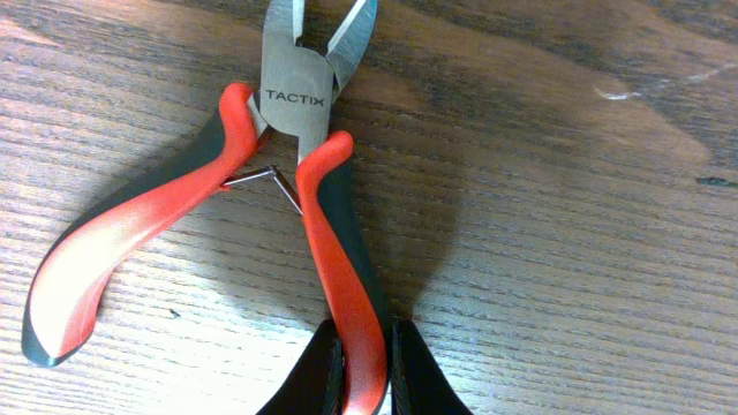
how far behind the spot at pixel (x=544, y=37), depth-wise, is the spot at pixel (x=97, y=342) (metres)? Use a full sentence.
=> Seen from the camera, the spot at pixel (x=97, y=342) lies further off than the spot at pixel (x=544, y=37) by about 0.032 meters.
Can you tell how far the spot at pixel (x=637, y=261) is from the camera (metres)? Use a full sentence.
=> In camera coordinates, the spot at pixel (x=637, y=261) has a depth of 0.089 meters.
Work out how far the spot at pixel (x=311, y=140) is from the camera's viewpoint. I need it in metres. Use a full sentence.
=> The image puts the spot at pixel (x=311, y=140) at a depth of 0.074 meters.
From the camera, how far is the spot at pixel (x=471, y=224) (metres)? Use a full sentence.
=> The depth at the spot at pixel (x=471, y=224) is 0.087 meters.
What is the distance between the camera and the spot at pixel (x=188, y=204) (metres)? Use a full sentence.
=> The camera sees the spot at pixel (x=188, y=204) at a depth of 0.077 meters.
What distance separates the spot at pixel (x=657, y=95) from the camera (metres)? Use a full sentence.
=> The z-distance from the camera to the spot at pixel (x=657, y=95) is 0.075 meters.
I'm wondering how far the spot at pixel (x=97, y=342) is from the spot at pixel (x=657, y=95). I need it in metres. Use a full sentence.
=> The straight-line distance between the spot at pixel (x=657, y=95) and the spot at pixel (x=97, y=342) is 0.151 meters.
